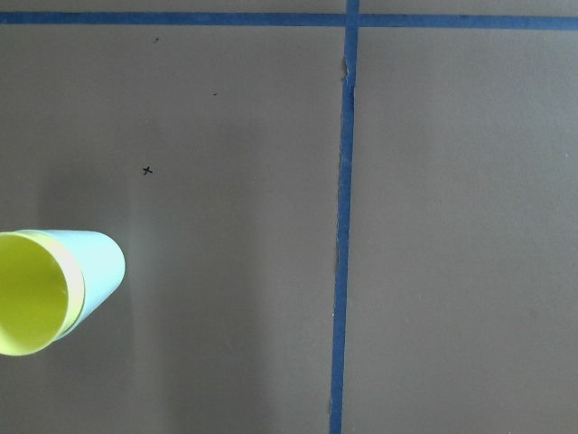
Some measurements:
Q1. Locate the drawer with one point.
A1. I can't spot any drawer.

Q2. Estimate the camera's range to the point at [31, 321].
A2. ~295 mm

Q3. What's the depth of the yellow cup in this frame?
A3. ~309 mm

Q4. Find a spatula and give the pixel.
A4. I can't tell, because I don't see any spatula.

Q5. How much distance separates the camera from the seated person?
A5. I don't see any seated person in this image.

